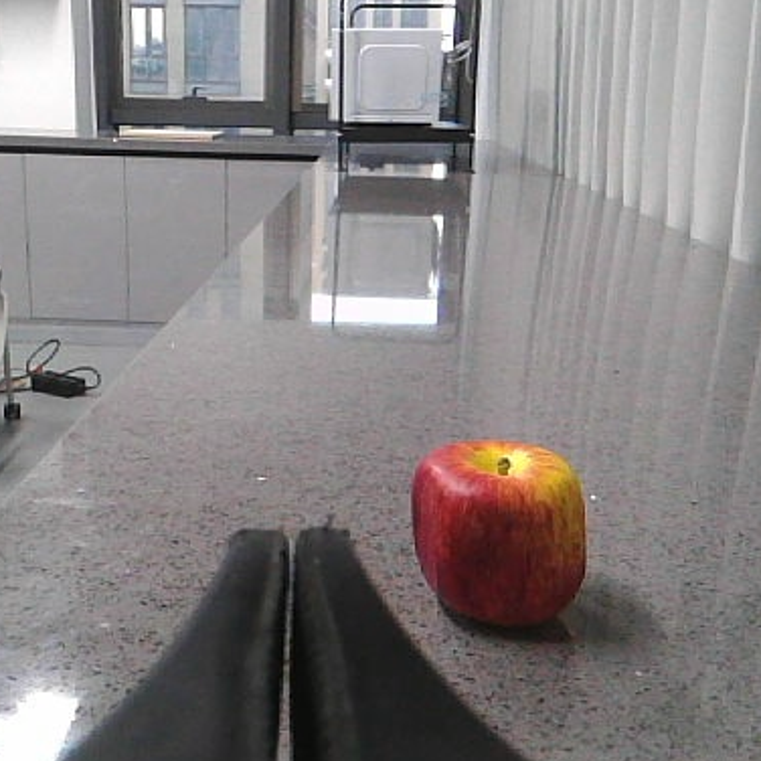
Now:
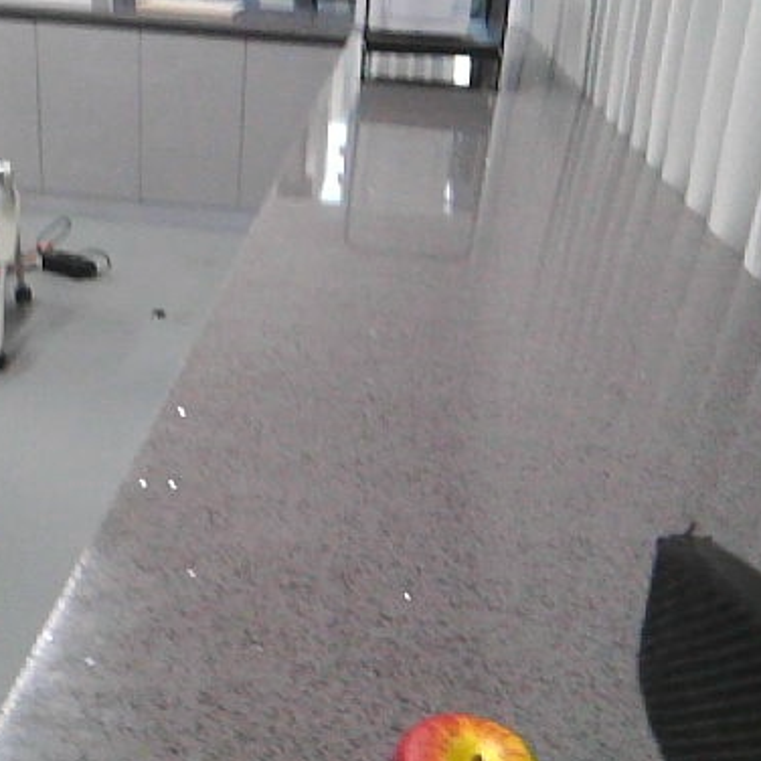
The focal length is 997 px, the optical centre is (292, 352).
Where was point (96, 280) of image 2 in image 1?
[84, 397]
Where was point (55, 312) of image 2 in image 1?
[44, 427]
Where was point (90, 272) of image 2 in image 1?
[79, 389]
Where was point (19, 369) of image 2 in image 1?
[7, 478]
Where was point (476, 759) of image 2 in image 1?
[503, 462]
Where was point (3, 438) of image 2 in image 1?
out of view
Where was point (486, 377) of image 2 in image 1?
[484, 320]
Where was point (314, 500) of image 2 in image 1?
[315, 392]
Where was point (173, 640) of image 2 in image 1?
[170, 478]
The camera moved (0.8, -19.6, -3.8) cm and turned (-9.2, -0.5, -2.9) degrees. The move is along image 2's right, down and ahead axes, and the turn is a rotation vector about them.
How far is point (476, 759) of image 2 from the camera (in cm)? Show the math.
In image 1: (503, 462)
Lens distortion: small
With the camera's turn undone = (503, 462) rotated by (9.2, 0.5, 2.9) degrees = (509, 312)
Parallax in y = 312 - 759 = -447 px
Pixels from centre = 312 - 352 = -40 px
Depth = (focal length · move down - pixels from centre · move ahead) / parallax = (997 · (-19.6) - (-40) · (-3.8)) / (-447) = (-19541.2 - 152) / (-447) = -19693.2 / (-447) = 44.1 cm
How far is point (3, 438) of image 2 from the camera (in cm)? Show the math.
In image 1: out of view, so can't triangulate
Estimated depth ≈ 246.1 cm
